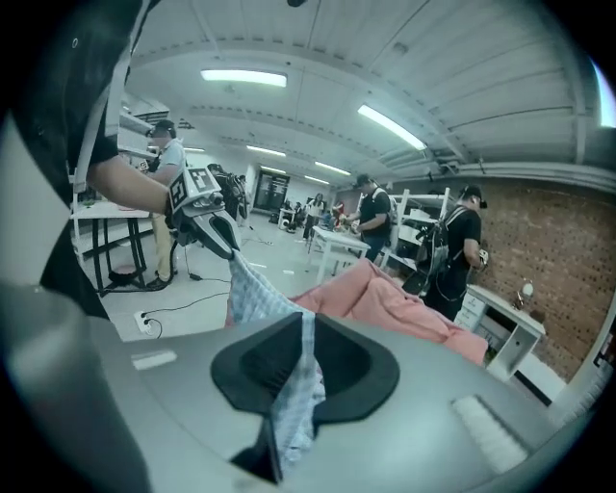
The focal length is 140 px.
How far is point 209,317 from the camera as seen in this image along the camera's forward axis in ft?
3.365

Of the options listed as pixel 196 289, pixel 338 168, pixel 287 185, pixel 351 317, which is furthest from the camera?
pixel 287 185

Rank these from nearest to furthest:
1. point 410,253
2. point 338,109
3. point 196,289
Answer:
point 196,289, point 338,109, point 410,253

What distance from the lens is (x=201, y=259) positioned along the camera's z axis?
185.6 cm

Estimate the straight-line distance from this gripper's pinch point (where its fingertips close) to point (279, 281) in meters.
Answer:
1.962

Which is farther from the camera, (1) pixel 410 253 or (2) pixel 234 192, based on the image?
(1) pixel 410 253

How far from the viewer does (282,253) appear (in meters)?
3.056

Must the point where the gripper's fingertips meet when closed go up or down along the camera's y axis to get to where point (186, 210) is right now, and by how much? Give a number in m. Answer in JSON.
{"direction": "up", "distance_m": 0.112}

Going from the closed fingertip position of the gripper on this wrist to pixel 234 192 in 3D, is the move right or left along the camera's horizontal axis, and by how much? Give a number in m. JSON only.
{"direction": "left", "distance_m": 1.275}

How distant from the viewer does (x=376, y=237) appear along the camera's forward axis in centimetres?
187.0

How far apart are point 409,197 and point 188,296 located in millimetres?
3895

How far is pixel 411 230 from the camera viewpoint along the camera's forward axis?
2516 millimetres

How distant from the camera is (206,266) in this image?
1.744 m

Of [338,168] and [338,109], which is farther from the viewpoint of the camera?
[338,168]

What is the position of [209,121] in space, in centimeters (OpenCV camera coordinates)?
(-277.9, -329.4, 279.6)

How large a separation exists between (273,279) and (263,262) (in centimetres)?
56.5

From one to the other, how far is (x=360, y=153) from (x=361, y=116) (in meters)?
1.217

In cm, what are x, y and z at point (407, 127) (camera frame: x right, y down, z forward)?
(168.9, -198.9, 184.4)

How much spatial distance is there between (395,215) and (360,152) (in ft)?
7.600

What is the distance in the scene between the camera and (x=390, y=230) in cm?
189.1

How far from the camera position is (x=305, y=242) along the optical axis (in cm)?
451.8

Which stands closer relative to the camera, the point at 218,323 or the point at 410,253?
the point at 218,323

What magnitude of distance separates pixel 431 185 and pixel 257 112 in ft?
14.142

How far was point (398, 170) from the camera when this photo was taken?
10.493 feet

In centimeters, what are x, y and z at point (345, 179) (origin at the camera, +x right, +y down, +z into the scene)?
(125.2, -226.1, 495.5)

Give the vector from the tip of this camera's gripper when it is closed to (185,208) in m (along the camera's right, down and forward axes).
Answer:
(-0.230, -0.116, 0.114)

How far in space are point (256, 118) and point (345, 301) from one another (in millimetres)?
3981
